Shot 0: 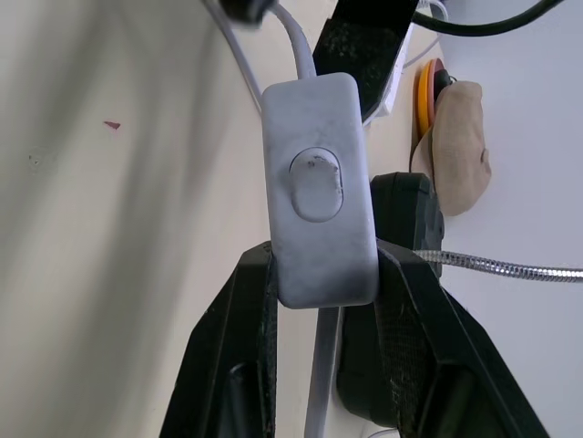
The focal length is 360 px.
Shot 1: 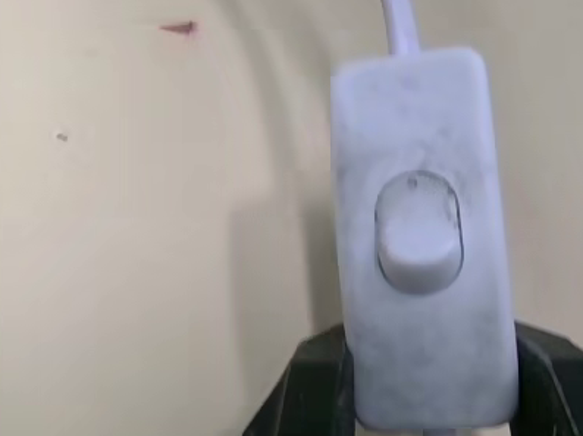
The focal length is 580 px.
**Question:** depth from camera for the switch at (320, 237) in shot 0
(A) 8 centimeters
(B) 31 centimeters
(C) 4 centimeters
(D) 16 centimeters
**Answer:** A

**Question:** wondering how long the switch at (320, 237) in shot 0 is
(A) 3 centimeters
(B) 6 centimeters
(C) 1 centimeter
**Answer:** B

